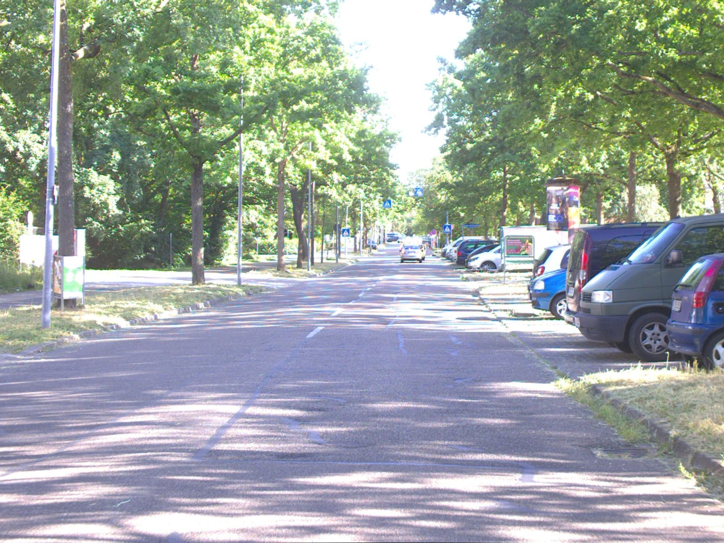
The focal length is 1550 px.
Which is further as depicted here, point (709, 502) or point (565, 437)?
point (565, 437)

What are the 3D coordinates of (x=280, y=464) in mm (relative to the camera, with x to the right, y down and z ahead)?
(-578, 1357, 11003)

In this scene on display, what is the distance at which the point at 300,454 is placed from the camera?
452 inches

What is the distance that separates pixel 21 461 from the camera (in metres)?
11.7

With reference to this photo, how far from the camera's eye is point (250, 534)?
8243 millimetres

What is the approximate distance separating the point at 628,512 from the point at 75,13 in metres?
25.5

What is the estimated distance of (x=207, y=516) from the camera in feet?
29.0

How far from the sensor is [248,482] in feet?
33.5

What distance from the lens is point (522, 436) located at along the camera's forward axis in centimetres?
1278

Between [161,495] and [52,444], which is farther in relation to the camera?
[52,444]

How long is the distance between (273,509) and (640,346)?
12140mm

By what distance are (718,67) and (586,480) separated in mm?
30562

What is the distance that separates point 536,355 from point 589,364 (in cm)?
179

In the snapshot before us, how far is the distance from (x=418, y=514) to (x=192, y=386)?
351 inches

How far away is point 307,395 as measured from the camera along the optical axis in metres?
16.0

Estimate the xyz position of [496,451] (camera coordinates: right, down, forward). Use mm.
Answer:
(1033, 1379, 11926)

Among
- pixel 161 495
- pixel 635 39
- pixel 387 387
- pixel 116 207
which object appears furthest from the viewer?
pixel 116 207

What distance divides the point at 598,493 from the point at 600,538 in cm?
161

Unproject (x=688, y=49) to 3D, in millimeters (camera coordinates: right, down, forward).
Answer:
(9105, -6159, 43072)

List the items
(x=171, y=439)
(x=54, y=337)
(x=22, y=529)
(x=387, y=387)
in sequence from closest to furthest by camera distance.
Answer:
(x=22, y=529), (x=171, y=439), (x=387, y=387), (x=54, y=337)

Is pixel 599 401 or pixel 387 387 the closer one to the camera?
pixel 599 401

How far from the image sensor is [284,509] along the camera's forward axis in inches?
359

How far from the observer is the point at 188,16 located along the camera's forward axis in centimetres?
3291
